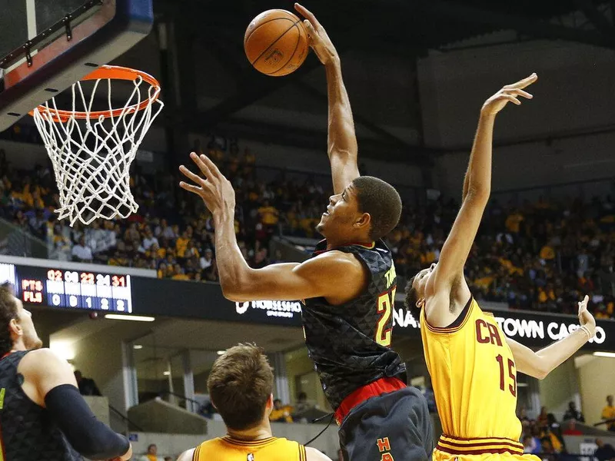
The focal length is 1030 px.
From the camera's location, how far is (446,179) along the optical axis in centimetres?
2609

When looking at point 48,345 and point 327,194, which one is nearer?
point 48,345

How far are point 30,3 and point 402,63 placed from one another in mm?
22048

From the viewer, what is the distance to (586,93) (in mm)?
25969

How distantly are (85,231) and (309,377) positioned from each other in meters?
7.22

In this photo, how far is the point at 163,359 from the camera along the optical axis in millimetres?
18719

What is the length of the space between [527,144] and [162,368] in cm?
1204

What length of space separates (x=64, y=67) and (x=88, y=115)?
2235 millimetres

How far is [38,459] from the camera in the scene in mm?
3227

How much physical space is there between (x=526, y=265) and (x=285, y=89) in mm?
7144

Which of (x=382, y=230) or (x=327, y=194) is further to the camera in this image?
(x=327, y=194)

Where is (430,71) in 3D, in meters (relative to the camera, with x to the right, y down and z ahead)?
(3.17, -4.10, 26.58)

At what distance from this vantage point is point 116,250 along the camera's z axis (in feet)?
48.6

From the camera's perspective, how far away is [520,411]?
65.5 feet

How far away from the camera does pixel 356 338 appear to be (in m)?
3.80

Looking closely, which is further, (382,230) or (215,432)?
(215,432)

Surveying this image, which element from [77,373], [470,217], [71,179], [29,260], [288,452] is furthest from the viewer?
[77,373]

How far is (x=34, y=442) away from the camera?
323cm

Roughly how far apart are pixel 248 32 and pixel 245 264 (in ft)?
6.25

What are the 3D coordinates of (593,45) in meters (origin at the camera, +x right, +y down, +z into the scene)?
(6.94, -4.49, 25.09)

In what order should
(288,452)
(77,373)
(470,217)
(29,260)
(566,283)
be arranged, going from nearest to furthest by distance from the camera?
(288,452), (470,217), (29,260), (77,373), (566,283)

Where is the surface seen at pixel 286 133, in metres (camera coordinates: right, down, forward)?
(-0.50, -2.29, 24.34)

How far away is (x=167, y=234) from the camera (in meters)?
17.3
